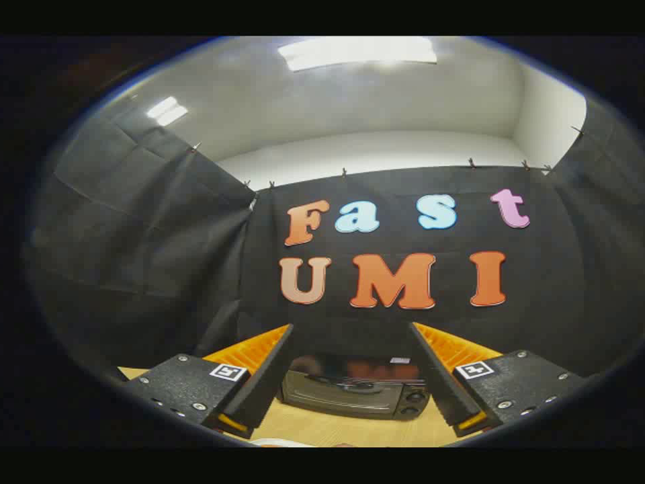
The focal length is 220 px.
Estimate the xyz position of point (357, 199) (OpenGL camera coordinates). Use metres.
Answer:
(0.190, 0.268, -1.186)

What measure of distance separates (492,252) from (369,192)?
0.745 m

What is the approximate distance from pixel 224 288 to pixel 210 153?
2.592m

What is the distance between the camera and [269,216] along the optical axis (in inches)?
53.89

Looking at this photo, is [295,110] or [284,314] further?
[295,110]

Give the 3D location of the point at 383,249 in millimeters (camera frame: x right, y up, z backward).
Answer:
(287, -41, -1015)

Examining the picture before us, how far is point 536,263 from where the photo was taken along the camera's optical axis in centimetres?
66.8

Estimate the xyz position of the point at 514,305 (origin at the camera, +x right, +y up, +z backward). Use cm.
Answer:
(83.8, -32.1, -65.9)

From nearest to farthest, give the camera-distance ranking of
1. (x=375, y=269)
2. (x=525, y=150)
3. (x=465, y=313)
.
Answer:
(x=465, y=313), (x=375, y=269), (x=525, y=150)

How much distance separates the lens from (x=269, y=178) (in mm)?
2468

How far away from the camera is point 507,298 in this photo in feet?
2.249

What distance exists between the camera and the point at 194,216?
1062 millimetres

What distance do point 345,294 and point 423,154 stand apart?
1.959 m

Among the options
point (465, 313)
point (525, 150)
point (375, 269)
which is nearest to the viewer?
point (465, 313)

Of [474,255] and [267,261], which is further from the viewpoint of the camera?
[267,261]

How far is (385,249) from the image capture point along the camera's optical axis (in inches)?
39.80

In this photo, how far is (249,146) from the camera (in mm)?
2661

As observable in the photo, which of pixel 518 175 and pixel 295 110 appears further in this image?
pixel 295 110

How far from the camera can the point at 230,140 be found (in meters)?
2.500

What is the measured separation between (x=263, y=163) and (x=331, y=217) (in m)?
1.925

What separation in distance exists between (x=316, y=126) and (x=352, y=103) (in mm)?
568

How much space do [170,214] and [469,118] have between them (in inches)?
121.81

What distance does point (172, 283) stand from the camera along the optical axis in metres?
0.864
